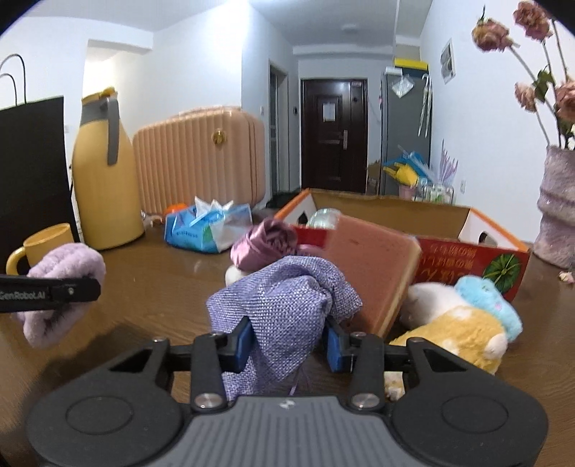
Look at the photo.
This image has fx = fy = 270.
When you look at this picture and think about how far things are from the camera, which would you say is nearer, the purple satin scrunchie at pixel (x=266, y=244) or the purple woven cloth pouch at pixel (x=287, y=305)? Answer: the purple woven cloth pouch
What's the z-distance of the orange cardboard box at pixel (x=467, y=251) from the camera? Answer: approx. 25.2 centimeters
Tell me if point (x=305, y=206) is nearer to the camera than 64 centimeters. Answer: yep
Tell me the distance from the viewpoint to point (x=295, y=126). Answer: approx. 425.6 centimeters
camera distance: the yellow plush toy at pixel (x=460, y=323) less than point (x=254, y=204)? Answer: yep
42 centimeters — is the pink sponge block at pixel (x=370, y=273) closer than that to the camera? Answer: yep
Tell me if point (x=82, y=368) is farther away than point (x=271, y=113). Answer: nope
